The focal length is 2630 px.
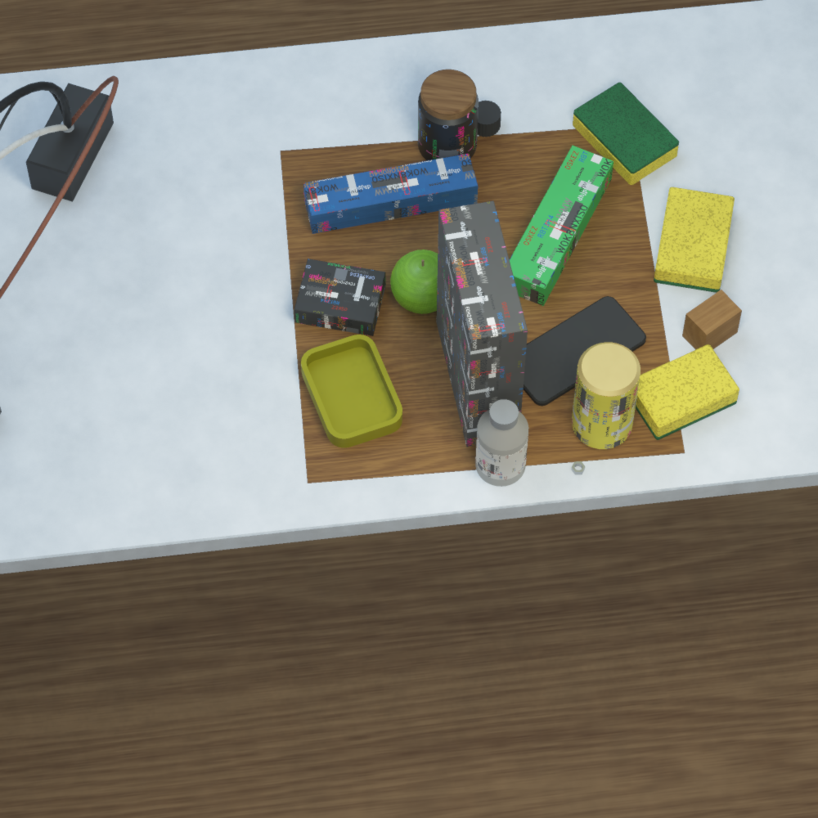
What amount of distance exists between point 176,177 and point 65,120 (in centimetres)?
14.7

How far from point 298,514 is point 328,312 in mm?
239

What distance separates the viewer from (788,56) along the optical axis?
3104mm

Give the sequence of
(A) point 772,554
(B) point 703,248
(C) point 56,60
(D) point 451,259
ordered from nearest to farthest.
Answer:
(D) point 451,259
(B) point 703,248
(A) point 772,554
(C) point 56,60

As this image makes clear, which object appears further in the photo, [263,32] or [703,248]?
[263,32]

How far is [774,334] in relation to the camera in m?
2.912

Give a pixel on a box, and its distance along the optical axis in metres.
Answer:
[559,223], 2.939 metres

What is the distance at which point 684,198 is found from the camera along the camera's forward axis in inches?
116.83

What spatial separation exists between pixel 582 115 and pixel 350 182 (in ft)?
0.931

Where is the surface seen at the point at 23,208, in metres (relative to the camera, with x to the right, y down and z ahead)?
(-0.440, -0.228, 2.994)

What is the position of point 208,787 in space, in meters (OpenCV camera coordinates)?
(-0.266, 0.501, 3.479)

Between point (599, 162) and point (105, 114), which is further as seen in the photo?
point (599, 162)

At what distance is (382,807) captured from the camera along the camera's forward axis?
346.5 cm

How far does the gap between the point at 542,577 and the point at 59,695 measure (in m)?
0.681

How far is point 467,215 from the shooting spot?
8.925 ft

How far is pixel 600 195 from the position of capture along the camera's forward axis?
298.5 cm

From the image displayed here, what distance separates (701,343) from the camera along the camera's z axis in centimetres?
288.1

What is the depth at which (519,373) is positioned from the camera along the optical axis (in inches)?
107.24
